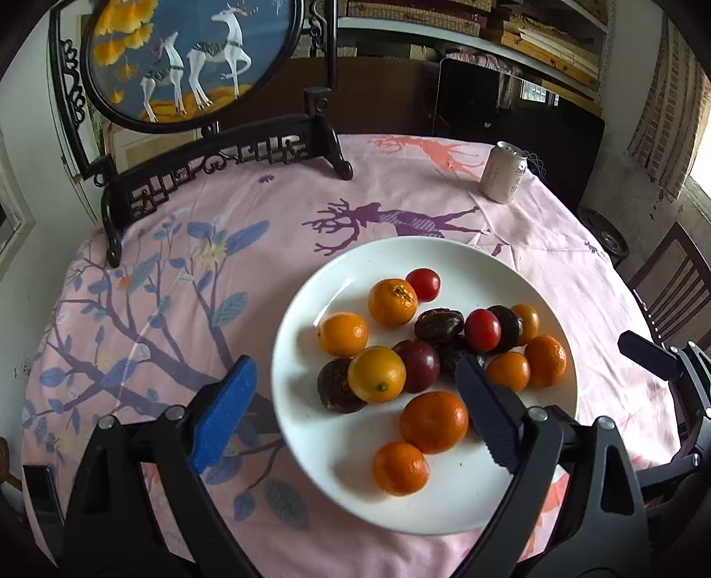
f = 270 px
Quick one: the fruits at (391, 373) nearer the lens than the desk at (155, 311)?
yes
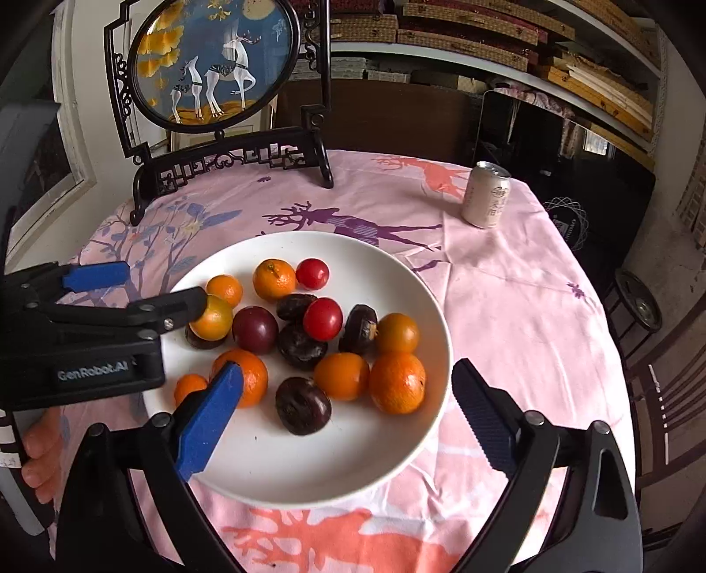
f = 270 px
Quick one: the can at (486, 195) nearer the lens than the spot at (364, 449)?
no
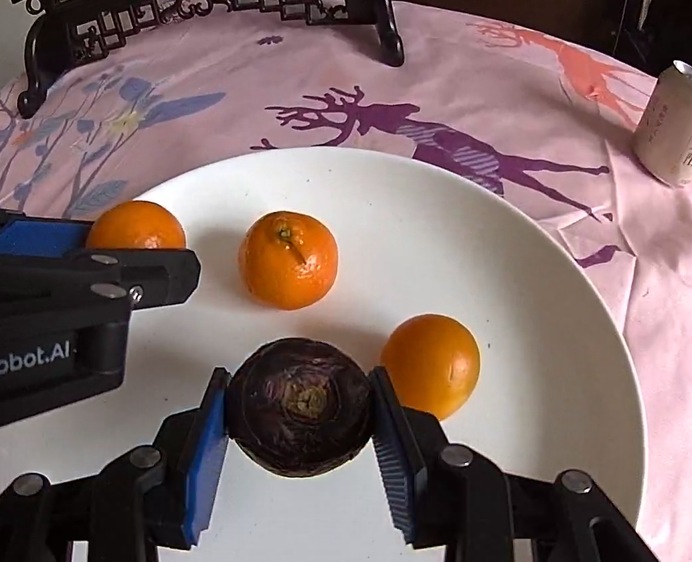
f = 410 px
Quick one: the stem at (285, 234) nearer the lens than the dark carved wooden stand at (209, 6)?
yes
